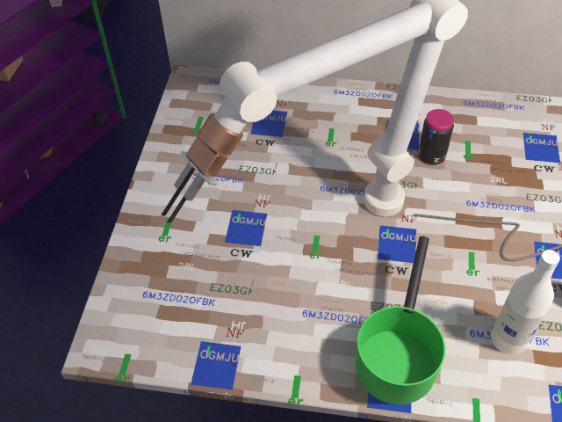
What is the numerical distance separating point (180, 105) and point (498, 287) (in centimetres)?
96.8

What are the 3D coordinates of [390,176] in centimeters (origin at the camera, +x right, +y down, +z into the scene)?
(24.4, -7.7, 154.3)

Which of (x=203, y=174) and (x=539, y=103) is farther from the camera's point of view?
(x=539, y=103)

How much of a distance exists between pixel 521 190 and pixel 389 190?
0.352m

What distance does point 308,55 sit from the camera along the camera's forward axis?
48.10 inches

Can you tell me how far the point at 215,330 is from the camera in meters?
1.479

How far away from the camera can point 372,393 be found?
4.511 ft

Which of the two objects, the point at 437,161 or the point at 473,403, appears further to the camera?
the point at 437,161

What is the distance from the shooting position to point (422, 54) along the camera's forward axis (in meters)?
1.333

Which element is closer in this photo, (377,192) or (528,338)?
(528,338)

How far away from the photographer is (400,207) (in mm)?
1655

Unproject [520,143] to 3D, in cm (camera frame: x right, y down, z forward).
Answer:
(62.4, -17.5, 180.4)

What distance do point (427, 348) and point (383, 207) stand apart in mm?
360

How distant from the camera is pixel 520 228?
64.36 inches

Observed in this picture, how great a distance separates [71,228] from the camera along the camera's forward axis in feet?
8.647

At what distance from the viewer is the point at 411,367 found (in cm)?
141.4

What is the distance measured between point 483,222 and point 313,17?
0.693m
